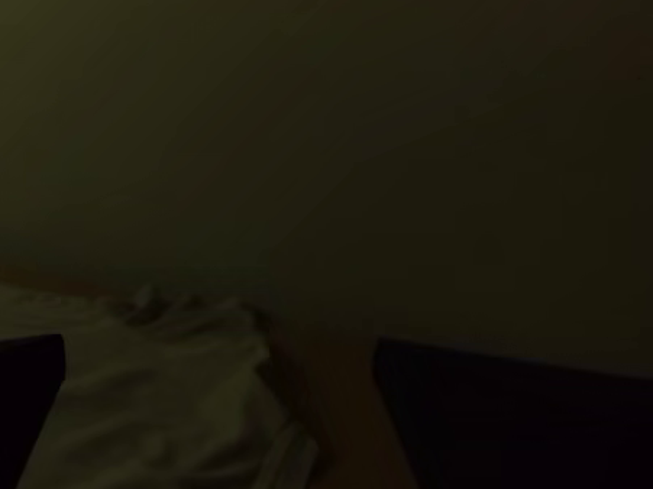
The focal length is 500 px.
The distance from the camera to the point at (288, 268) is 59.2 centimeters.
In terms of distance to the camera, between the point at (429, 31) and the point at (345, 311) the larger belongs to the point at (345, 311).
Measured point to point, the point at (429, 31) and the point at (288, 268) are 32.2 centimeters apart.
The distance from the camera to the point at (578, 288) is 56.9 centimeters.
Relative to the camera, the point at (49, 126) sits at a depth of 57.3 centimeters.
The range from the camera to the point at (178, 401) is 36.2 centimeters.
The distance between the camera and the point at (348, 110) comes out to 54.4 centimeters.
